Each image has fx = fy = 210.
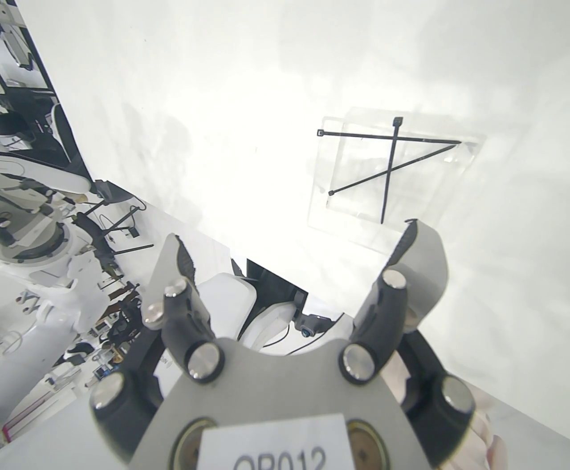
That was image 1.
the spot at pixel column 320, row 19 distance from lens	6 inches
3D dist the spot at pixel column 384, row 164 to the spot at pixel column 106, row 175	25 inches
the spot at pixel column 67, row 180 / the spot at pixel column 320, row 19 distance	80 inches
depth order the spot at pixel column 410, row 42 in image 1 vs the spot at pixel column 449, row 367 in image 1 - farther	the spot at pixel column 449, row 367 in image 1
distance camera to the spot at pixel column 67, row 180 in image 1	55 inches
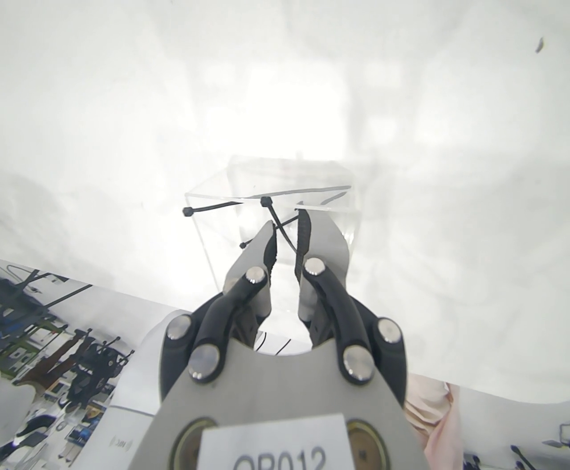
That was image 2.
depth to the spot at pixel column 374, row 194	5 inches
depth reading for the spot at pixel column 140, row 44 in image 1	10 inches
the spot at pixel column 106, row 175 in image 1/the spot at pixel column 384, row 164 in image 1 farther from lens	the spot at pixel column 106, row 175 in image 1
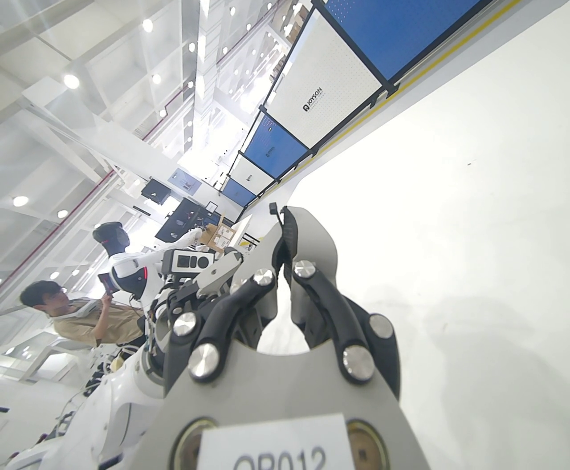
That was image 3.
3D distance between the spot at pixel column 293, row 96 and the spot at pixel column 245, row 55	183 inches
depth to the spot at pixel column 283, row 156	141 inches
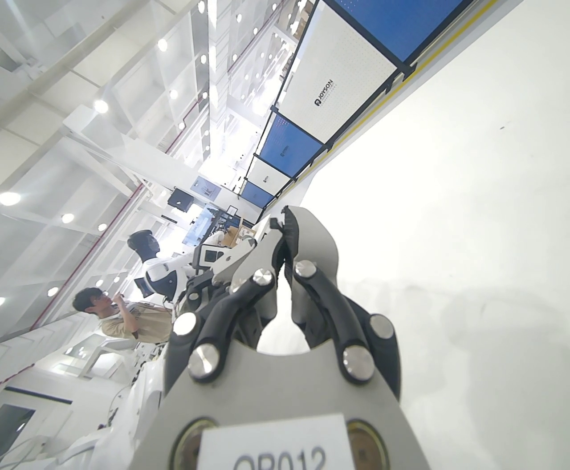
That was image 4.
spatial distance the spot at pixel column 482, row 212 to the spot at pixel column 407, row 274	3 inches
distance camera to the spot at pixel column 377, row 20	67 inches
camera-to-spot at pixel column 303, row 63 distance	87 inches
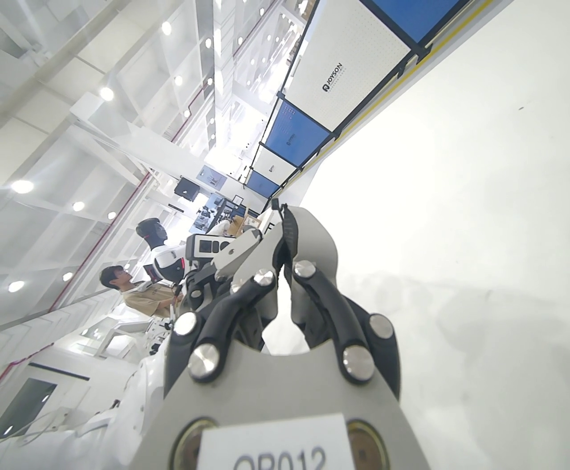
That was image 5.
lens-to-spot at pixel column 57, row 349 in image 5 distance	164 inches
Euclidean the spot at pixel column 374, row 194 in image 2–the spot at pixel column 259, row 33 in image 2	4 inches
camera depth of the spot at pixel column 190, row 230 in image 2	7 inches
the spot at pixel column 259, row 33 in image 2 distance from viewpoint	4 inches
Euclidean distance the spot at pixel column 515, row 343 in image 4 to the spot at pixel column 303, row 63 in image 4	110 inches
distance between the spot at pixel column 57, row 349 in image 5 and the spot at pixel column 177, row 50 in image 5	282 inches
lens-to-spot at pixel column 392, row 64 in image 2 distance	3 inches
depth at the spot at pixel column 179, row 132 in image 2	5 inches
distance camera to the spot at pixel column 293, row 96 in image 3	100 inches
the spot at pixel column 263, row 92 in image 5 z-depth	227 inches
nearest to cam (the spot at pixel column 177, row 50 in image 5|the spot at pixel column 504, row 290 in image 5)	the spot at pixel column 504, row 290 in image 5
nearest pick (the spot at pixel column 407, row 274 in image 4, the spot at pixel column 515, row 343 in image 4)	the spot at pixel column 515, row 343 in image 4
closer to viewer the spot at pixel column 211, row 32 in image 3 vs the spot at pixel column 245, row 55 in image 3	the spot at pixel column 211, row 32 in image 3
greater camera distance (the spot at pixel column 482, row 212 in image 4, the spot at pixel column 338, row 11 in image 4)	the spot at pixel column 338, row 11 in image 4
